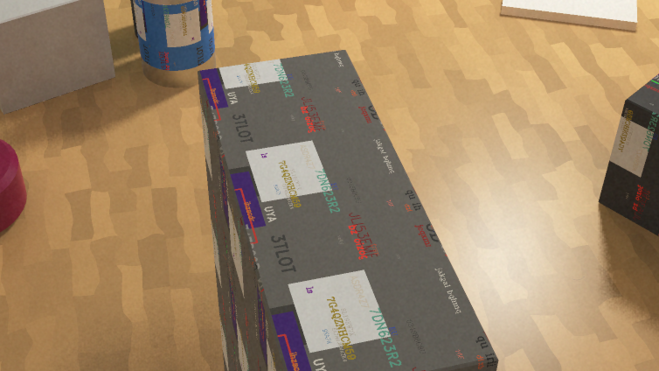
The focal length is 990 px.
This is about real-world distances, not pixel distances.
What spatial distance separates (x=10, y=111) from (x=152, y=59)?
0.104m

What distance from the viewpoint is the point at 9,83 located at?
0.674m

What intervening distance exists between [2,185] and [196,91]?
17.2cm

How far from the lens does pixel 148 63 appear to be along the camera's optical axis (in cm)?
70.7

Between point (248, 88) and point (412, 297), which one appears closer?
point (412, 297)

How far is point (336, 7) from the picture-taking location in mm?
795

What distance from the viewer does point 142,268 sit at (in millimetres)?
582

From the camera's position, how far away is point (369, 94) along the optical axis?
710 millimetres

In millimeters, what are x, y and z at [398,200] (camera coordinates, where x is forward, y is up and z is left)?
(326, -5, -22)

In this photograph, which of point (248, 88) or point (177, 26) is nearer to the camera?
point (248, 88)

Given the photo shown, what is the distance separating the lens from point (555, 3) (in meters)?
0.788

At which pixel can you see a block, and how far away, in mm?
[38,34], 664 mm

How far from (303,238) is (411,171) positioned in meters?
0.343

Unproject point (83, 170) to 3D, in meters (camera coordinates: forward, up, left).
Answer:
(0.645, 0.010, 0.160)

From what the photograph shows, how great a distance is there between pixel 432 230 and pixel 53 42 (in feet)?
1.427

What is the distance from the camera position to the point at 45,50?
0.674 m

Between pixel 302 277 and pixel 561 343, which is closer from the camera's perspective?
pixel 302 277

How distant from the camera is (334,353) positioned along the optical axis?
10.99 inches
